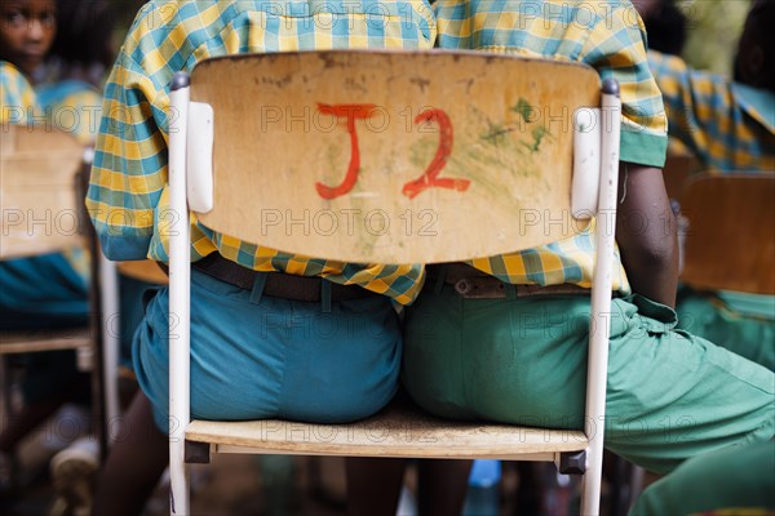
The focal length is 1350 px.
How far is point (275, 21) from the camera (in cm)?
132.1
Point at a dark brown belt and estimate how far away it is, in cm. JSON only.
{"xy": [277, 281], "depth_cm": 134.1}
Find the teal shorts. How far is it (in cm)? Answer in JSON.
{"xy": [273, 355], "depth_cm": 133.2}
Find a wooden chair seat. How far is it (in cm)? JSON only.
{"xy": [388, 437], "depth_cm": 128.8}
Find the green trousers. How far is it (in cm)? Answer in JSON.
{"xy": [550, 373], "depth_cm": 131.9}
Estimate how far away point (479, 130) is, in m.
1.20
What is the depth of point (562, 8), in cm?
130.8
